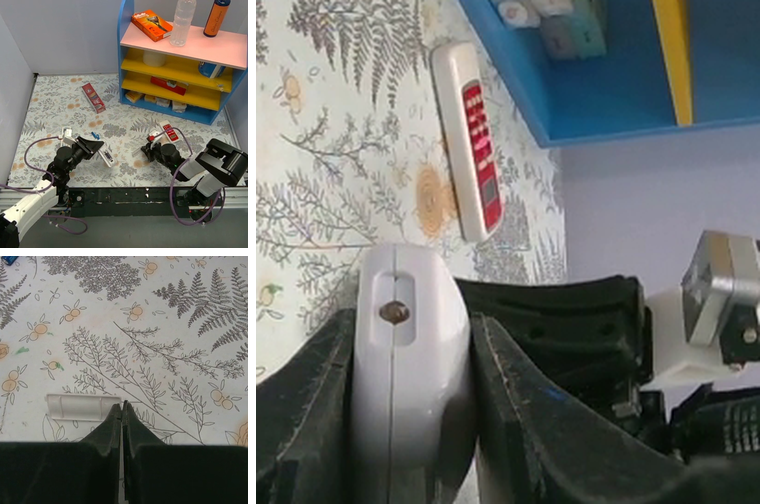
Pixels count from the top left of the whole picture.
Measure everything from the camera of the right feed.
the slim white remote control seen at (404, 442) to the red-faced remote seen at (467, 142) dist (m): 0.38
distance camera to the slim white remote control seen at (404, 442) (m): 0.11
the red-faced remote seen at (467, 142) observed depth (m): 0.48
